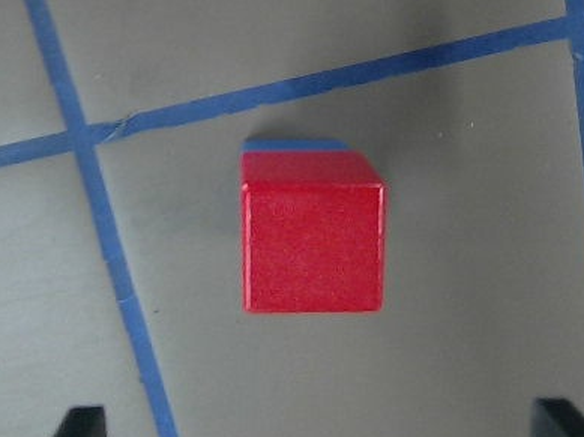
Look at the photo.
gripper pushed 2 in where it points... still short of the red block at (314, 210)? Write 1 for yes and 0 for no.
1
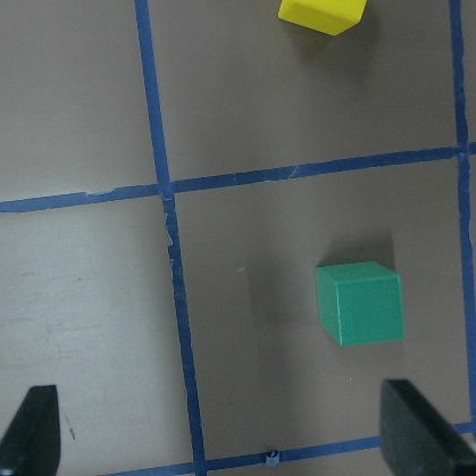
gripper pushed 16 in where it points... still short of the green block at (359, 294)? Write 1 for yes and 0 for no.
0
